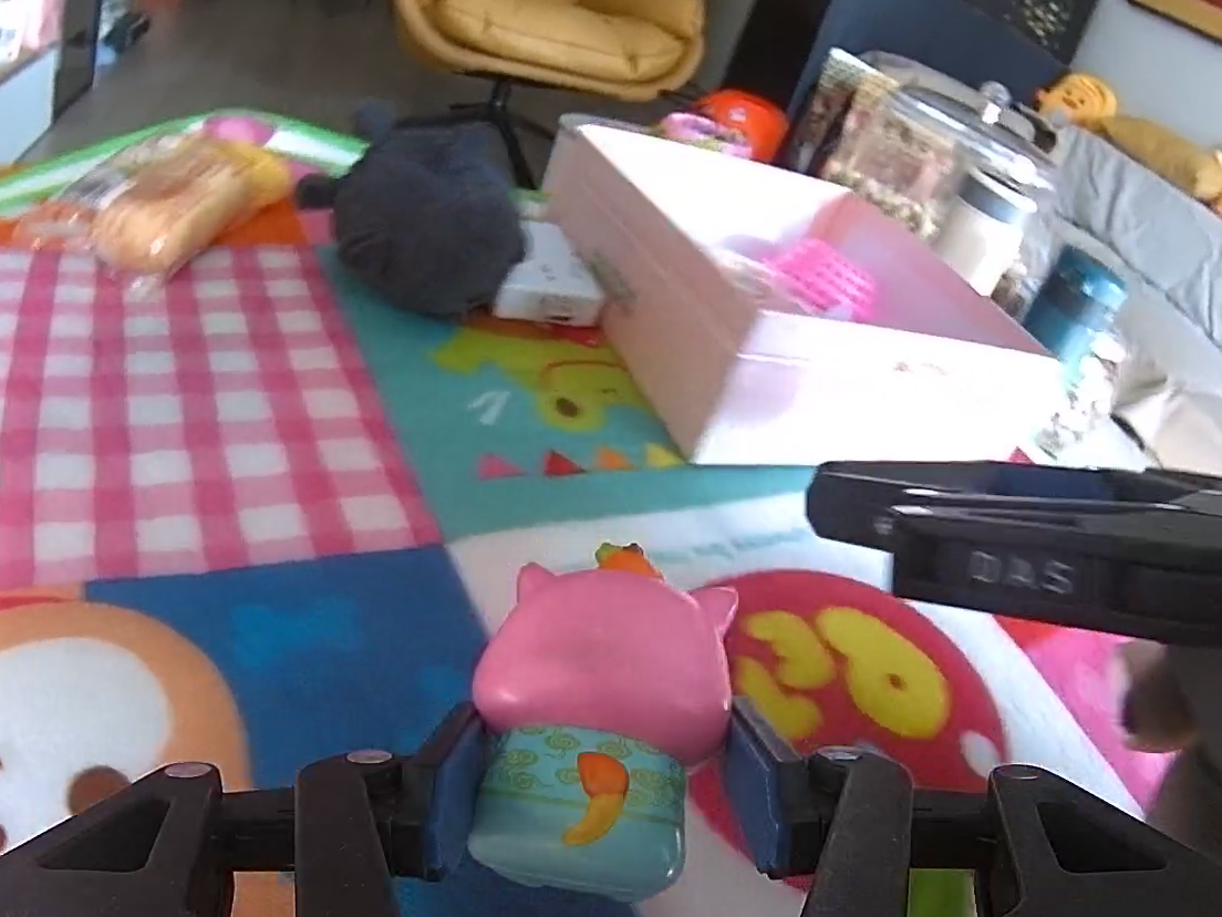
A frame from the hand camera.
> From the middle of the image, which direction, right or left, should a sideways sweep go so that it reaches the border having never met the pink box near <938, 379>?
left
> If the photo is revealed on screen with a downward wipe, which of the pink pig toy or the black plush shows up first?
the black plush
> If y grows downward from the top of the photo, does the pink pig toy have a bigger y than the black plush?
yes
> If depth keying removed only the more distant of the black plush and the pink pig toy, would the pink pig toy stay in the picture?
yes
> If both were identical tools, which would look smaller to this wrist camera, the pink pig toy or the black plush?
the black plush
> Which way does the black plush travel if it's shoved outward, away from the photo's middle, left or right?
left
